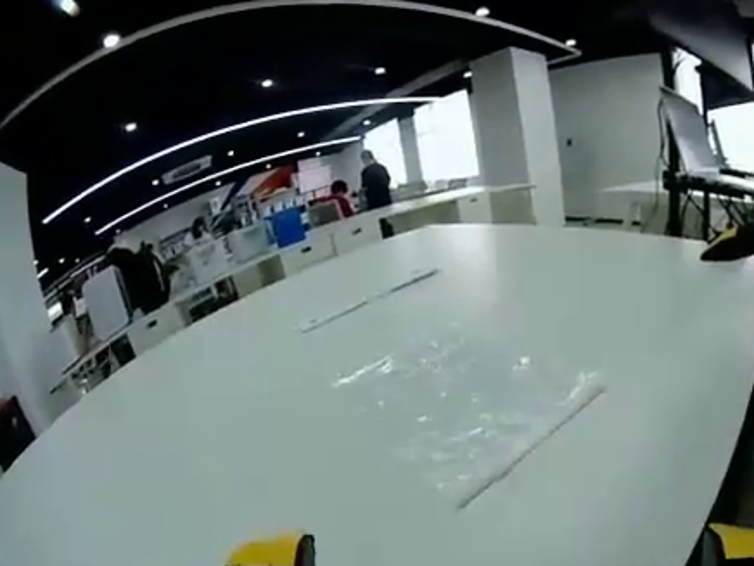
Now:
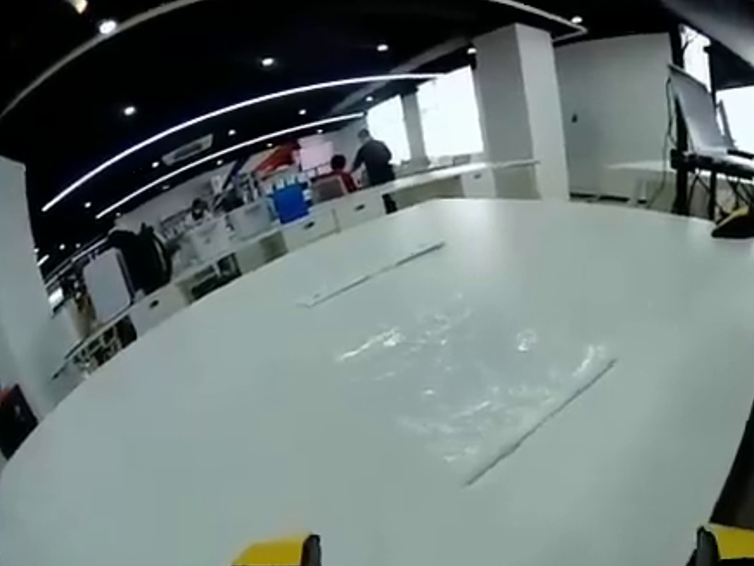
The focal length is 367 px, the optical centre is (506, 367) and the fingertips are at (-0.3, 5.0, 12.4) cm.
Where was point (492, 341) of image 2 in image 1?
[485, 368]
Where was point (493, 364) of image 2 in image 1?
[486, 391]
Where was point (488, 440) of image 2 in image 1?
[480, 466]
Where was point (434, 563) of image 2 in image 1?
out of view
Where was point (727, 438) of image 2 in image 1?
[715, 465]
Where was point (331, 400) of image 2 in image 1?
[326, 425]
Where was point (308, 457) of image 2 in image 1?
[304, 478]
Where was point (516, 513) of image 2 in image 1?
[506, 536]
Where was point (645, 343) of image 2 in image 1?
[635, 369]
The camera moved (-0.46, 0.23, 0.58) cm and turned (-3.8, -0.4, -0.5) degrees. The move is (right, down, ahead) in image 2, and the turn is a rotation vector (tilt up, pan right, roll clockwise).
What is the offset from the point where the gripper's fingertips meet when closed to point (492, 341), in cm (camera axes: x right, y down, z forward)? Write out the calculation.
In image 1: (485, 368)
Lens distortion: small
Corrected for the turn = (485, 368) rotated by (3.8, 0.4, 0.5) degrees = (488, 343)
Parallax in x = 488 - 492 = -4 px, too small to triangulate
Depth by eye ≈ 36.3 cm
Right of the camera = (x - centre x) · depth / focal length = (492 - 506) · 36.3 / 367 = -1.4 cm
Down from the camera = (y - centre y) · depth / focal length = (341 - 367) · 36.3 / 367 = -2.6 cm
Offset = (right, down, depth) - fingertips = (-1.4, -2.6, 36.3) - (-0.3, 5.0, 12.4) = (-1.1, -7.6, 23.9) cm
Would the fingertips close on that exact spot? no
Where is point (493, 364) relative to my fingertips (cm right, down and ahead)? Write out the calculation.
In image 1: (486, 391)
Lens distortion: small
Corrected for the turn = (486, 391) rotated by (3.8, 0.4, 0.5) degrees = (489, 366)
Parallax in x = 489 - 493 = -4 px, too small to triangulate
Depth by eye ≈ 32.8 cm
Right of the camera = (x - centre x) · depth / focal length = (493 - 506) · 32.8 / 367 = -1.2 cm
Down from the camera = (y - centre y) · depth / focal length = (364 - 367) · 32.8 / 367 = -0.3 cm
Offset = (right, down, depth) - fingertips = (-1.2, -0.3, 32.8) - (-0.3, 5.0, 12.4) = (-0.9, -5.3, 20.4) cm
Would the fingertips close on that exact spot? no
